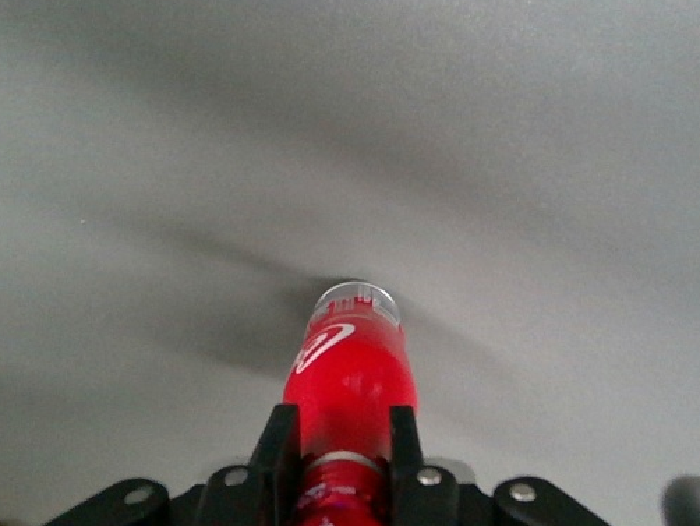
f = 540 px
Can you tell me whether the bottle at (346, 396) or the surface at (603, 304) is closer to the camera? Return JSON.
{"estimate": "bottle at (346, 396)"}

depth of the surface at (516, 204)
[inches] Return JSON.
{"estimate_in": 12.2}

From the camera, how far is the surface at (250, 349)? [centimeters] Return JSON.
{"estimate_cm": 32.1}

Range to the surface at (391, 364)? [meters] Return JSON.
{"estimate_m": 0.192}

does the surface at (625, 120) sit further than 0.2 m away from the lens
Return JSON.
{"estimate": true}

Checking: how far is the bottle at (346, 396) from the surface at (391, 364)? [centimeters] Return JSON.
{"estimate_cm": 2.8}

